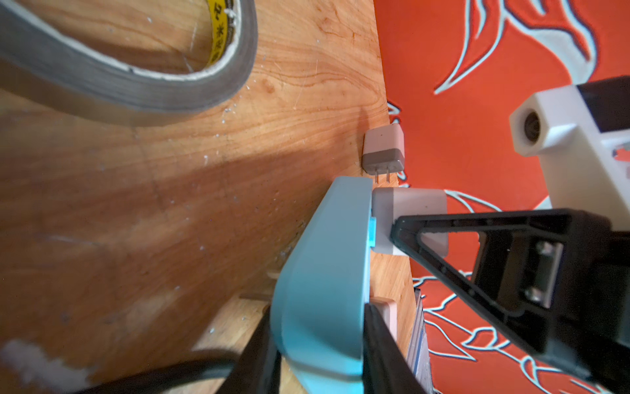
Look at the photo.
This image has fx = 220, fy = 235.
Pixel (x=114, y=38) or pixel (x=425, y=257), farther from camera? Tell me briefly.
=> It's pixel (x=425, y=257).
Pixel (x=278, y=256) is less than 2.9 inches from camera, true? Answer yes or no.
=> no
In three-dimensional space, how far apart are pixel (x=114, y=38) and pixel (x=425, y=257)? No need to be exact. Tell me briefly.
=> Looks like 7 inches.
I want to know how far pixel (x=125, y=154) is from the camera. No need to be exact. Tell me briefly.
=> About 3 inches from the camera.
Of the two, pixel (x=159, y=26) and pixel (x=470, y=330), which is closest to the camera? Tell me briefly.
=> Pixel (x=159, y=26) is nearer the lens.
Pixel (x=159, y=26) from pixel (x=470, y=330), distance? No need to be exact. Tell me briefly.
=> About 25 inches apart.
What's the distance between pixel (x=278, y=256) and pixel (x=78, y=251)? No need to be exact. Tell me briefly.
=> About 3 inches.
